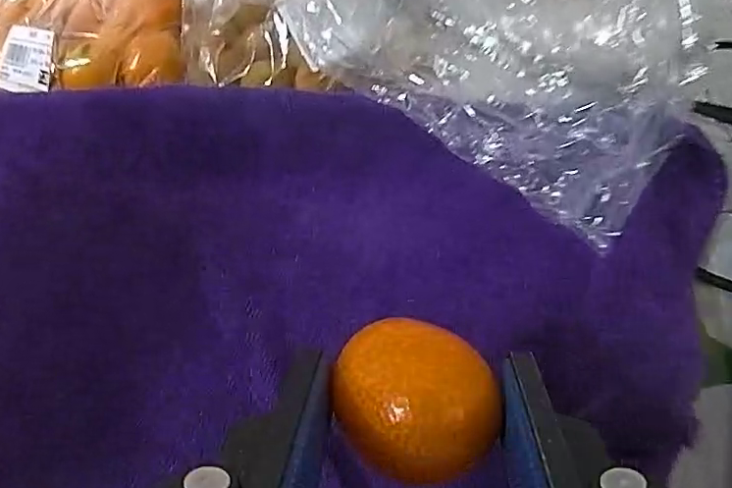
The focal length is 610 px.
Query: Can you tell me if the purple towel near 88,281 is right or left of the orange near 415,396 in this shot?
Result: left
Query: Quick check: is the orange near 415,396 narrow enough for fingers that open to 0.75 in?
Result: no
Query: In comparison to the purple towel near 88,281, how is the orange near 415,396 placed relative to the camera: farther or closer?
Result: closer
